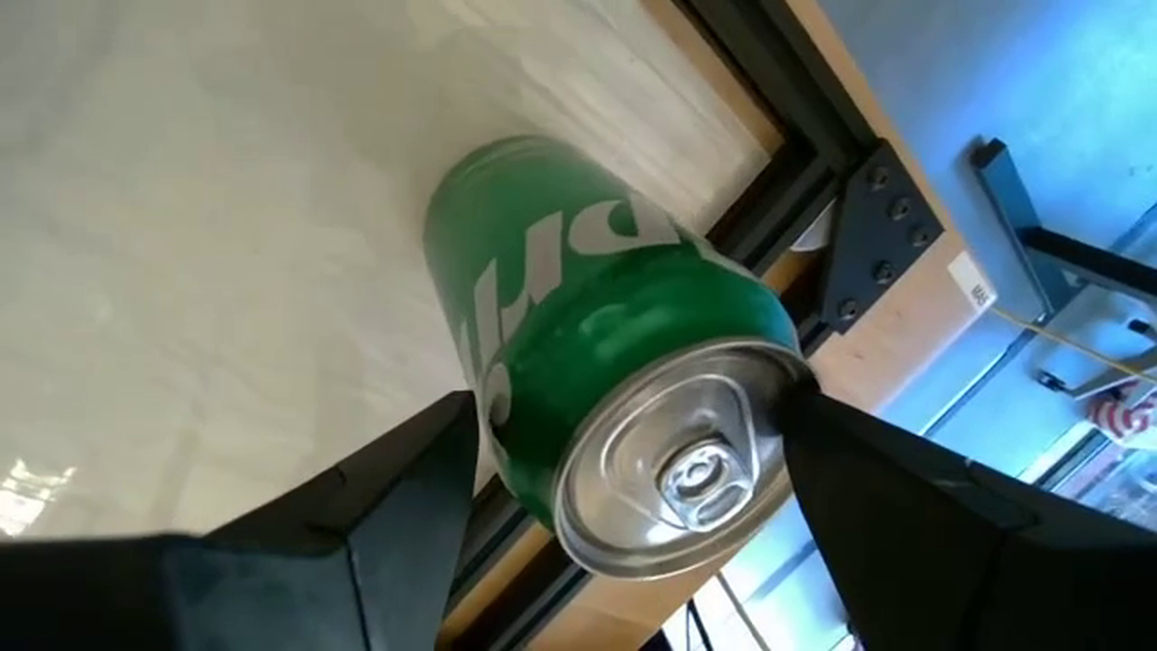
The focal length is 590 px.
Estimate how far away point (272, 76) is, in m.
0.158
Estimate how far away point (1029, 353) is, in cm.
183.1
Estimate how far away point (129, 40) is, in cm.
14.5
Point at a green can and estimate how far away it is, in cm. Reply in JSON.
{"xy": [597, 387], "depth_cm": 9.6}
